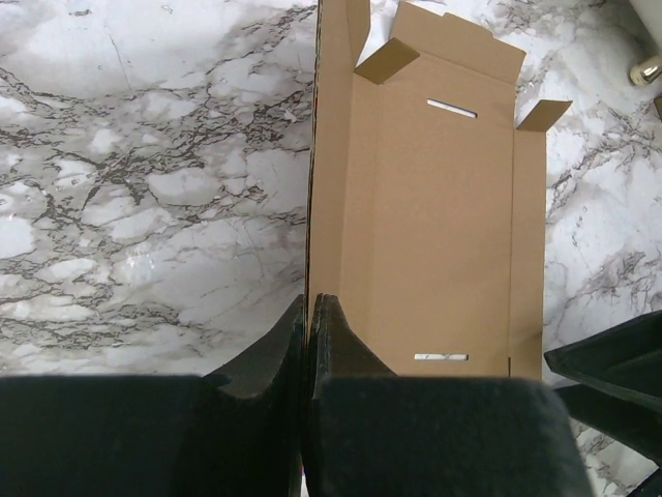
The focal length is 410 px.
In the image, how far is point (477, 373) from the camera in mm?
324

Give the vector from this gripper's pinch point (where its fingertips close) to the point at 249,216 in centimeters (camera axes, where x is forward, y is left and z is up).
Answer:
(10.5, 4.6, 4.2)

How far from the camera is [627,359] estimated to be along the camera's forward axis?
265mm

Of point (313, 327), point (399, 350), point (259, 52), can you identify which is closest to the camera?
point (313, 327)

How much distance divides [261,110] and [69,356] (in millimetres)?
180

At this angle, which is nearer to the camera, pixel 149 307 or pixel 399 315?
pixel 149 307

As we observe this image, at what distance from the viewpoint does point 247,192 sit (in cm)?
25.4

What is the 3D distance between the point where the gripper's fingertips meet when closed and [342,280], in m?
0.142

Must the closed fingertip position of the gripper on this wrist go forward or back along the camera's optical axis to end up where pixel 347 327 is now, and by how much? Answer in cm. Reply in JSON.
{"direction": "back", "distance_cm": 3.9}

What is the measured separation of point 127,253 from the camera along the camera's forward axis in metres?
0.225

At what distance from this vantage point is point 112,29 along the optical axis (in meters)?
0.229

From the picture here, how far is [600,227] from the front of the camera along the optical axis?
1.290 ft

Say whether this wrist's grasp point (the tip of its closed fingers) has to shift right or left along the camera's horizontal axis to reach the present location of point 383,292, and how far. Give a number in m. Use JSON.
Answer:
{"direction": "right", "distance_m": 0.043}

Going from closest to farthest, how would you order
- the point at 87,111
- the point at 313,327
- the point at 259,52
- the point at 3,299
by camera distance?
the point at 313,327
the point at 3,299
the point at 87,111
the point at 259,52

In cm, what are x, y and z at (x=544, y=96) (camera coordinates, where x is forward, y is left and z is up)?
(37.3, -19.5, 14.6)

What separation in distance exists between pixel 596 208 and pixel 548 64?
14.5cm

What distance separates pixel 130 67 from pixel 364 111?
157 millimetres

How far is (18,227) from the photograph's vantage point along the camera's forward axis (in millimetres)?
205

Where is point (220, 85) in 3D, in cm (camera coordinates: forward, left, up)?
(25.2, 7.1, 10.5)

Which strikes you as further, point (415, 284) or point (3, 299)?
point (415, 284)

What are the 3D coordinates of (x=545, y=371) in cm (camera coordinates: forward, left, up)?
(34.7, -18.2, -10.1)

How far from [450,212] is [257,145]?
0.159 m

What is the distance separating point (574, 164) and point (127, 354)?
0.405m

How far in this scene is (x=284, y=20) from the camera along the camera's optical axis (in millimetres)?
273

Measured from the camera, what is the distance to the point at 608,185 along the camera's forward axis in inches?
15.88

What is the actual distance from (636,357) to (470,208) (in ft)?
0.496
